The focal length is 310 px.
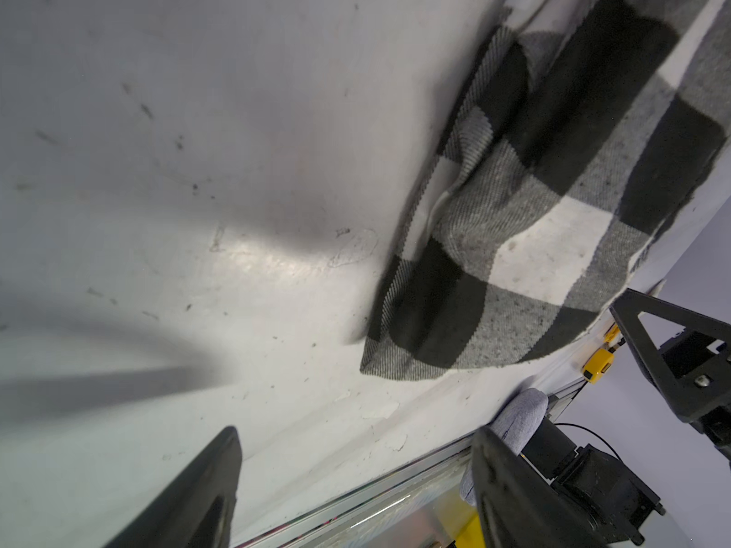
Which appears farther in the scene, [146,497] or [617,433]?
[617,433]

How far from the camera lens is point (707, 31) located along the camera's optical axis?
9.3 cm

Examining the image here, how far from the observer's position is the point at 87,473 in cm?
9.5

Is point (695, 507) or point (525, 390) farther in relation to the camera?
point (695, 507)

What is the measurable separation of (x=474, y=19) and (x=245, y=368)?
127 mm

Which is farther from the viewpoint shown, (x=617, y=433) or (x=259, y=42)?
(x=617, y=433)

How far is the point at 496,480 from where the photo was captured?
82 mm

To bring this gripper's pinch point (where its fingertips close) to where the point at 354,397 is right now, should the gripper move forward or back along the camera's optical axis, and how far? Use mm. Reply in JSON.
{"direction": "forward", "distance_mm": 66}

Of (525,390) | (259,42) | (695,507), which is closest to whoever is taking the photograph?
(259,42)

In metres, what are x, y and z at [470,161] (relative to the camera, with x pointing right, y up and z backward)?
(0.032, 0.032, -0.094)

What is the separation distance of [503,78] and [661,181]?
8.1 centimetres

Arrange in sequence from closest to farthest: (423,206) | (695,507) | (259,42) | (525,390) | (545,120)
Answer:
(259,42)
(545,120)
(423,206)
(525,390)
(695,507)

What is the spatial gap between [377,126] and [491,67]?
39 millimetres

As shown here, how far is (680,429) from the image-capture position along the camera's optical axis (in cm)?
58.0

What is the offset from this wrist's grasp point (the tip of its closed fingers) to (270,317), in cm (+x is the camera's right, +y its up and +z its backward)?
(-3.0, 3.6, -0.8)

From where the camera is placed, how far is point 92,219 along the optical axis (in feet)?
0.207

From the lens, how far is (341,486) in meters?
0.214

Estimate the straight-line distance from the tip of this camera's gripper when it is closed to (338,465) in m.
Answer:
0.117

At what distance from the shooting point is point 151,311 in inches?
3.14

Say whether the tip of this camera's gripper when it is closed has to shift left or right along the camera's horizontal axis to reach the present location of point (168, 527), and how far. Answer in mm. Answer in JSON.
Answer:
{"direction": "left", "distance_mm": 38}

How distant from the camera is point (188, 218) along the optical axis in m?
0.073

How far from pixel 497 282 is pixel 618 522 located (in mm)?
431

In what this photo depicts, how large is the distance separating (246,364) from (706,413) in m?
0.282

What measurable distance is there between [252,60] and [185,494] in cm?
8.9

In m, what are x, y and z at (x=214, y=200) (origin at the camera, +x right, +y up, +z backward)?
(-0.037, 0.017, -0.074)

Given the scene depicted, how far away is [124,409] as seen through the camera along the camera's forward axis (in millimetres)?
90

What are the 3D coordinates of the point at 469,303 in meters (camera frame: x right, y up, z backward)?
(0.039, -0.010, -0.117)
